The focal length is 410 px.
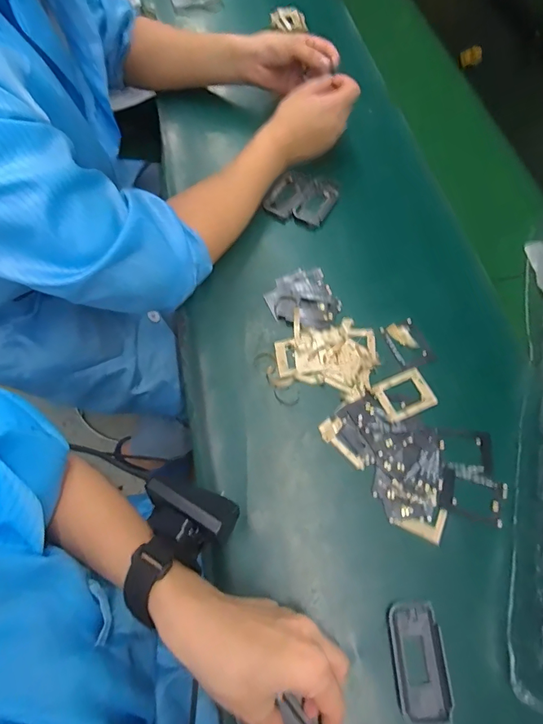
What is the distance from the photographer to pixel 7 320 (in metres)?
0.570

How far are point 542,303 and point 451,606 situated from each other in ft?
1.057

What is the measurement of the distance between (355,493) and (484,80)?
1216mm

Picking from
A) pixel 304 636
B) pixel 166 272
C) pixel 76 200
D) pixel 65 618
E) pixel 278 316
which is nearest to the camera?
pixel 65 618

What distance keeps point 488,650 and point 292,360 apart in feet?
0.938

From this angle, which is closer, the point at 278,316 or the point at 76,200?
the point at 76,200

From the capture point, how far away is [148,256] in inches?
15.24

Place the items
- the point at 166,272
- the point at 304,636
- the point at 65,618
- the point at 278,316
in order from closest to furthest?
1. the point at 65,618
2. the point at 304,636
3. the point at 166,272
4. the point at 278,316

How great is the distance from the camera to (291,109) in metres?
0.477

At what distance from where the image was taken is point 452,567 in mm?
357

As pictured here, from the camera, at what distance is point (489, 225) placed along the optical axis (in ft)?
1.759

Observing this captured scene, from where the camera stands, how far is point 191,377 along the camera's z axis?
437 millimetres

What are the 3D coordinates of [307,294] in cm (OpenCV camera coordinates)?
(3.9, -7.8, 46.2)

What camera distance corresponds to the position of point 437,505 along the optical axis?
0.379 m

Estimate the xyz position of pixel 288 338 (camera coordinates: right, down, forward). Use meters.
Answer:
(0.018, -0.027, 0.445)

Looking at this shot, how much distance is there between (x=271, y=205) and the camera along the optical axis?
0.518 m

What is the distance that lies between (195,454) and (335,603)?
0.570 feet

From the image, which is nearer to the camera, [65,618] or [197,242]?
[65,618]

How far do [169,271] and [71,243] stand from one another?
0.095 meters

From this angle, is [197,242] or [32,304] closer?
[197,242]

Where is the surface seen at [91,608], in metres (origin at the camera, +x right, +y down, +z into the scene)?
(-0.124, 0.168, 0.288)

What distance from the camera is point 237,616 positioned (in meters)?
0.281

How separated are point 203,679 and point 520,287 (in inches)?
19.27
